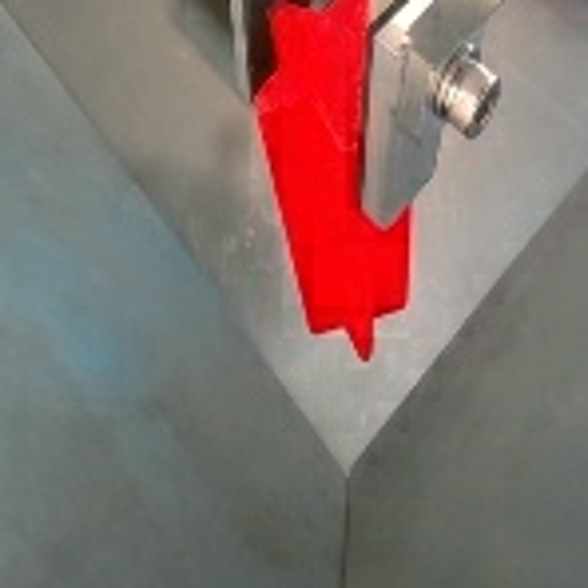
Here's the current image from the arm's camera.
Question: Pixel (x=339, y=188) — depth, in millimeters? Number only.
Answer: 144

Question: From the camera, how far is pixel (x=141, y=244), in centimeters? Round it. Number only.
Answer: 37

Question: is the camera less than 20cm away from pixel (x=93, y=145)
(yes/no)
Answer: No

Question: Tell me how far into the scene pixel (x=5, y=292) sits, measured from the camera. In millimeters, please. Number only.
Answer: 291

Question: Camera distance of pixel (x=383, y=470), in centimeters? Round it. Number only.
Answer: 33

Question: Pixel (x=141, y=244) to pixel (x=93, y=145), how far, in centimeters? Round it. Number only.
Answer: 8

